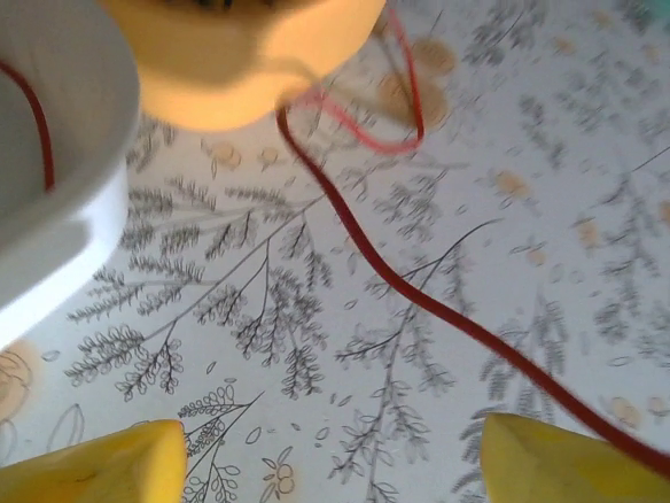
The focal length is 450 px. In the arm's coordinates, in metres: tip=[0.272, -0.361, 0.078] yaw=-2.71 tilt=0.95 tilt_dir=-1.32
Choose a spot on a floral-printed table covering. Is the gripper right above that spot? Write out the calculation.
Floral-printed table covering: at (329, 404)
Where the gripper would land: (287, 463)
Error right in the image ≈ 0.015 m
Error up in the image ≈ 0.020 m
Image right, in the arm's axes = (cos(yaw), sin(yaw)) = (cos(-2.71), sin(-2.71)) = (-0.908, -0.418)
Image up, in the arm's axes = (-sin(yaw), cos(yaw)) = (0.418, -0.908)
Move = error right · image right + error up · image up = 0.015 · (-0.908, -0.418) + 0.020 · (0.418, -0.908) = (-0.005, -0.024) m
New position = tip + move = (0.272, -0.361) + (-0.005, -0.024) = (0.267, -0.385) m
Length of the move = √((-0.005)² + (-0.024)²) = 0.025 m
Lined up (within 0.02 m)? 0.025 ≥ 0.02, so no
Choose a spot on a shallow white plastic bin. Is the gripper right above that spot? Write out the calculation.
Shallow white plastic bin: at (29, 246)
Where the gripper would land: (287, 463)
Error right in the image ≈ -0.067 m
Error up in the image ≈ 0.038 m
Image right, in the arm's axes = (cos(yaw), sin(yaw)) = (cos(-2.71), sin(-2.71)) = (-0.908, -0.418)
Image up, in the arm's axes = (-sin(yaw), cos(yaw)) = (0.418, -0.908)
Move = error right · image right + error up · image up = -0.067 · (-0.908, -0.418) + 0.038 · (0.418, -0.908) = (0.077, -0.006) m
New position = tip + move = (0.272, -0.361) + (0.077, -0.006) = (0.349, -0.367) m
Length of the move = √(0.077² + (-0.006)²) = 0.077 m
Lined up (within 0.02 m)? 0.077 ≥ 0.02, so no
